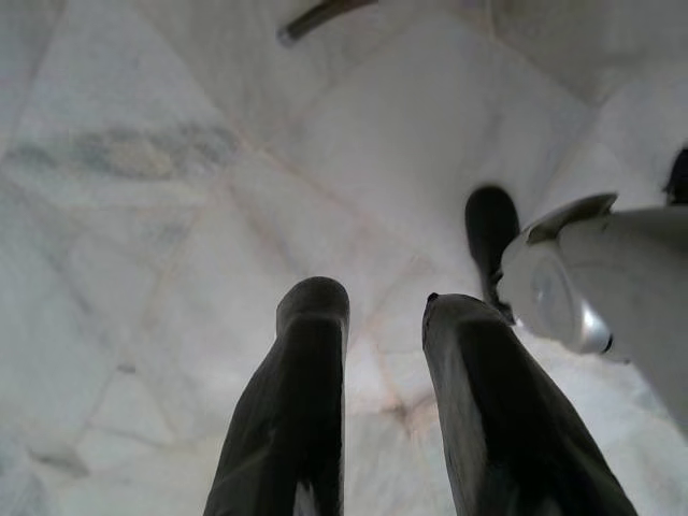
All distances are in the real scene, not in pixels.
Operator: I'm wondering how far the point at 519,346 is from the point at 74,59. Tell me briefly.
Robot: Around 30.9in, point to point.
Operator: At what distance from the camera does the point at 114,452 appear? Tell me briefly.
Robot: Depth: 31.2in.
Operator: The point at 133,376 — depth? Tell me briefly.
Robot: Close to 29.5in.
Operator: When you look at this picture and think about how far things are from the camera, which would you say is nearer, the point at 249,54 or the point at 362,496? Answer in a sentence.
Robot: Pretty sure it's the point at 249,54.
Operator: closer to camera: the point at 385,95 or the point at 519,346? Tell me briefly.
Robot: The point at 519,346, I think.
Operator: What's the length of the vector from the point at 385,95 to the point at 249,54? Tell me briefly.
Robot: Estimated: 8.0in.
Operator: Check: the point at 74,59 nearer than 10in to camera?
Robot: no
